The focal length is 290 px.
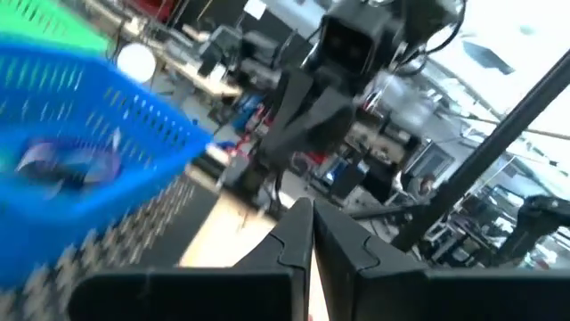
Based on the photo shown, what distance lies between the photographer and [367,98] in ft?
0.91

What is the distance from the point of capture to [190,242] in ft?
0.67

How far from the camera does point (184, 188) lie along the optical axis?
0.26 metres

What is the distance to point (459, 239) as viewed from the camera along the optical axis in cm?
422.7

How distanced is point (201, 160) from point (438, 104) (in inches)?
175.09

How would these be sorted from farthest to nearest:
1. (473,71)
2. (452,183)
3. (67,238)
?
(473,71) → (452,183) → (67,238)

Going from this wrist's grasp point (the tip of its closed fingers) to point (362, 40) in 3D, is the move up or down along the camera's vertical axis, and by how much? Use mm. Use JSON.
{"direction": "up", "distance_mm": 113}

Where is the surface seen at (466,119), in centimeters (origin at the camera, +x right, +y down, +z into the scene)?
(257.0, -62.0, 411.1)

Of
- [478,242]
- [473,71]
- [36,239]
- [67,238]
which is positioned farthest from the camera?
[478,242]

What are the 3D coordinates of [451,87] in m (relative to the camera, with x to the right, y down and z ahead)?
(2.306, -1.059, 4.032)

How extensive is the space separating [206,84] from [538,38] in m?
3.33

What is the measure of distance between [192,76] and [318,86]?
166.6 centimetres

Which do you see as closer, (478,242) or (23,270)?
(23,270)

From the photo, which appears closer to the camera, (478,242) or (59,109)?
(59,109)

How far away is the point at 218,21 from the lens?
167.45 inches

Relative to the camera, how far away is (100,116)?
0.735ft

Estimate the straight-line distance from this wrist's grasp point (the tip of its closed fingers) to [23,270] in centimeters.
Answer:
11.6

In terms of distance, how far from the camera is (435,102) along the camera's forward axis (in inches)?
167.41

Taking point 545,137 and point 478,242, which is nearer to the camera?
point 545,137

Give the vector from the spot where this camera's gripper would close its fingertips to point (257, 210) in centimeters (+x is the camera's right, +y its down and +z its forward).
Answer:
(-7.4, 8.4, 51.5)

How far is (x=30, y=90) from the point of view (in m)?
0.18

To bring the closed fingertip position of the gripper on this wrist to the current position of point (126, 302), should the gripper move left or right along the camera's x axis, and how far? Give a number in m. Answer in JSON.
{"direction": "left", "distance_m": 0.030}

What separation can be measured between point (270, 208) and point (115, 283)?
1.989 feet

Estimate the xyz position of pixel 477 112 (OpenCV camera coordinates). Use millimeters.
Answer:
(2646, -698, 3971)

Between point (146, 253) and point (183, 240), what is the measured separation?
0.03 meters

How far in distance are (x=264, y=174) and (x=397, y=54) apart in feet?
1.35

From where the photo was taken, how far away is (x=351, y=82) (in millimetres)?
249
